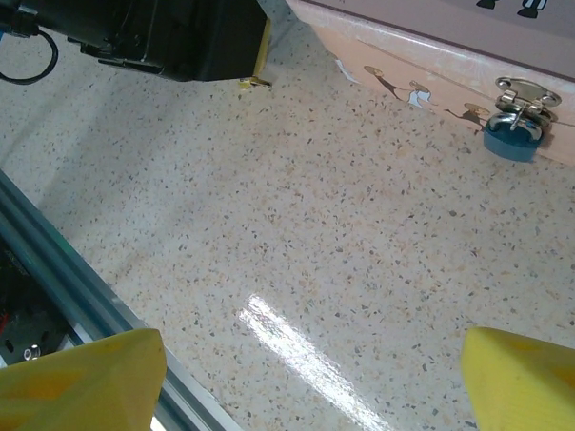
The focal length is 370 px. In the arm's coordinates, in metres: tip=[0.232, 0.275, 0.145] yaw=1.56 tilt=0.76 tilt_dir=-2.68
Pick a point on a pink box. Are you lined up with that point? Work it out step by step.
Pink box: at (428, 34)
Spot straight below the gripper: (404, 311)
Error right in the image ≈ 0.031 m
Error up in the image ≈ 0.109 m
Image right, in the arm's axes = (cos(yaw), sin(yaw)) = (cos(1.56), sin(1.56)) = (0.011, 1.000)
Image up, in the arm's axes = (-sin(yaw), cos(yaw)) = (-1.000, 0.011)
Move = error right × image right + error up × image up = 0.031 × (0.011, 1.000) + 0.109 × (-1.000, 0.011) = (-0.109, 0.032) m
New position = tip + move = (0.232, 0.275) + (-0.109, 0.032) = (0.123, 0.307) m
Distance to move = √((-0.109)² + 0.032²) = 0.114 m
Lined up (within 0.02 m)? 0.114 ≥ 0.02, so no
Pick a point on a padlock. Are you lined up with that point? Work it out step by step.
Padlock: at (511, 138)
Spot straight below the gripper: (404, 311)
Error right in the image ≈ 0.060 m
Error up in the image ≈ 0.079 m
Image right, in the arm's axes = (cos(yaw), sin(yaw)) = (cos(1.56), sin(1.56)) = (0.011, 1.000)
Image up, in the arm's axes = (-sin(yaw), cos(yaw)) = (-1.000, 0.011)
Move = error right × image right + error up × image up = 0.060 × (0.011, 1.000) + 0.079 × (-1.000, 0.011) = (-0.078, 0.061) m
New position = tip + move = (0.232, 0.275) + (-0.078, 0.061) = (0.154, 0.336) m
Distance to move = √((-0.078)² + 0.061²) = 0.099 m
Lined up (within 0.02 m)? 0.099 ≥ 0.02, so no
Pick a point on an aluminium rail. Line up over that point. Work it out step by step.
Aluminium rail: at (57, 290)
Spot straight below the gripper: (404, 311)
Error right in the image ≈ -0.315 m
Error up in the image ≈ 0.012 m
Image right, in the arm's axes = (cos(yaw), sin(yaw)) = (cos(1.56), sin(1.56)) = (0.011, 1.000)
Image up, in the arm's axes = (-sin(yaw), cos(yaw)) = (-1.000, 0.011)
Move = error right × image right + error up × image up = -0.315 × (0.011, 1.000) + 0.012 × (-1.000, 0.011) = (-0.015, -0.315) m
New position = tip + move = (0.232, 0.275) + (-0.015, -0.315) = (0.217, -0.040) m
Distance to move = √((-0.015)² + (-0.315)²) = 0.315 m
Lined up before moving (within 0.02 m)? 0.315 ≥ 0.02, so no
